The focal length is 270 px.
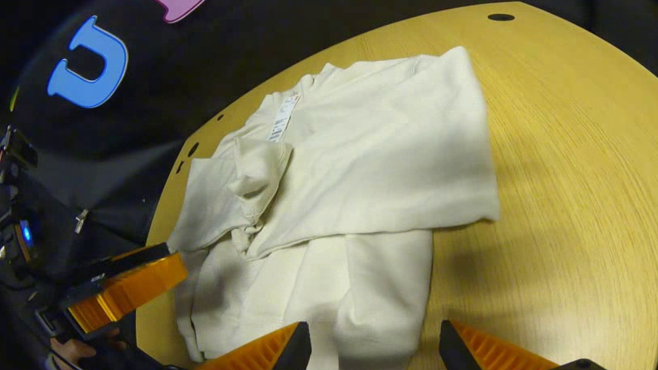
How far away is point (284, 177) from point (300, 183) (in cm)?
3.5

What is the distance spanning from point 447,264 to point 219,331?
0.877 feet

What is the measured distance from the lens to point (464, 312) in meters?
0.13

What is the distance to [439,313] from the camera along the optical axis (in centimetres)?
14.4

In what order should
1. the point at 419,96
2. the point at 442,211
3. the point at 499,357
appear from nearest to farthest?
the point at 499,357, the point at 442,211, the point at 419,96

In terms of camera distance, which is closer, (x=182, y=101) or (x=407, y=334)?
(x=407, y=334)

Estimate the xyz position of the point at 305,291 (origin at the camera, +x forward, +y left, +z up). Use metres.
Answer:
(0.196, 0.022, -0.097)

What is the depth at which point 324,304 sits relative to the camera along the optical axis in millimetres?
181

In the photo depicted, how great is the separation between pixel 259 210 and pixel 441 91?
23.9 cm

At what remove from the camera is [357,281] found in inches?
6.52

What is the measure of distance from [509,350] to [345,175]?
204mm

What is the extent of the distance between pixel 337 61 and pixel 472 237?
47.7cm

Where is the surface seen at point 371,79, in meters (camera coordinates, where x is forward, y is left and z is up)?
(0.348, -0.055, 0.176)

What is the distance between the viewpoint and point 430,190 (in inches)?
7.13

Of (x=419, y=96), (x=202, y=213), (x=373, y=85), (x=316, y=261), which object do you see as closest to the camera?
(x=316, y=261)

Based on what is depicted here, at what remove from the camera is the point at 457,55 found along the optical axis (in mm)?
231

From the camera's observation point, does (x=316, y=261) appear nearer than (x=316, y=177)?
Yes

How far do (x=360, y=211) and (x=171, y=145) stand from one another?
2.868ft

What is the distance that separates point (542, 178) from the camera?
15.0 centimetres

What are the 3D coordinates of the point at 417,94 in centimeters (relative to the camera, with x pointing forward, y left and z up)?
(24.9, -8.9, 11.2)

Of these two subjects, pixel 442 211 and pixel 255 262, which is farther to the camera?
pixel 255 262

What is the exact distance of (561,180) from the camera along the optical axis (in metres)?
0.14

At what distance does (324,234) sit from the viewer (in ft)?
0.69
